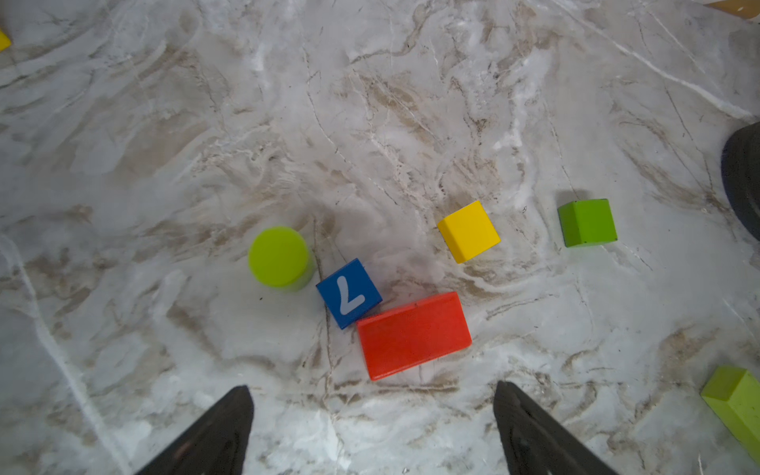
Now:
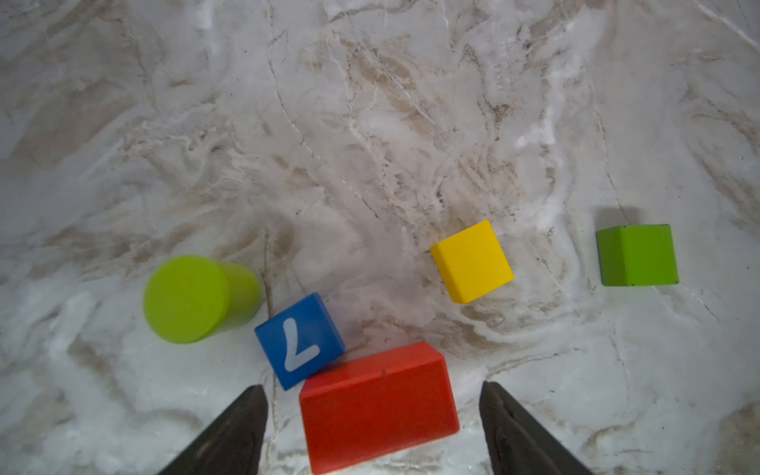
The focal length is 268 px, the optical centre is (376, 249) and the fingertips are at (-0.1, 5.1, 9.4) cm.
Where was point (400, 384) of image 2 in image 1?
[428, 312]
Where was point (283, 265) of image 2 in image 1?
[328, 242]
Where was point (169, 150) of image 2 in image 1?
[237, 160]
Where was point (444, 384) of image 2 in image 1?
[459, 312]
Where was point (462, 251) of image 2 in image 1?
[461, 223]
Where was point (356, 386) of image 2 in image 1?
[398, 315]
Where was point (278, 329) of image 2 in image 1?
[333, 284]
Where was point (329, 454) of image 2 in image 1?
[382, 363]
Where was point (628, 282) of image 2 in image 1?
[582, 241]
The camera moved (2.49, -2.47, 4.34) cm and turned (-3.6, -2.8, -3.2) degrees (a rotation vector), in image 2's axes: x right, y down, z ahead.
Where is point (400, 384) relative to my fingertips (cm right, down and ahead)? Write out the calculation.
Same point in image 1: (428, 312)
Lens distortion: small
Corrected for the turn = (428, 312) rotated by (3.6, 2.8, 3.2) degrees = (438, 298)
Disparity in y = 298 − 384 = -86 px
Pixels from centre = 298 − 249 = 49 px
Depth = (focal length × move down − pixels from centre × move ahead) ÷ disparity = (268 × (-2.47) − 49 × 4.34) ÷ (-86) = (-661.96 − 212.66) ÷ (-86) = -874.62 ÷ (-86) = 10.2 cm
Right of the camera ≈ 0.9 cm
Down from the camera ≈ 4.8 cm
Offset = (right, down, depth) − fingertips = (0.9, 4.8, 10.2) − (-0.1, 5.1, 9.4) = (1.0, -0.3, 0.8) cm
Between the fingers? maybe
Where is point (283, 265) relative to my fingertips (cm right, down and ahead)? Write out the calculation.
Same point in image 1: (328, 242)
Lens distortion: small
Corrected for the turn = (328, 242) rotated by (3.6, 2.8, 3.2) degrees = (342, 223)
Disparity in x = 342 − 283 = 59 px
Pixels from centre = 342 − 376 = -34 px
Depth = (focal length × move right − pixels from centre × move ahead) ÷ disparity = (268 × 2.49 − (-34) × 4.34) ÷ 59 = (667.32 − (-147.56)) ÷ 59 = 814.88 ÷ 59 = 13.8 cm
Right of the camera = (x − centre x) × depth ÷ focal length = (283 − 376) × 13.8 ÷ 268 = -4.8 cm
Down from the camera = (y − centre y) × depth ÷ focal length = (265 − 249) × 13.8 ÷ 268 = 0.8 cm
Offset = (right, down, depth) − fingertips = (-4.8, 0.8, 13.8) − (-0.1, 5.1, 9.4) = (-4.7, -4.3, 4.4) cm
Between the fingers? no
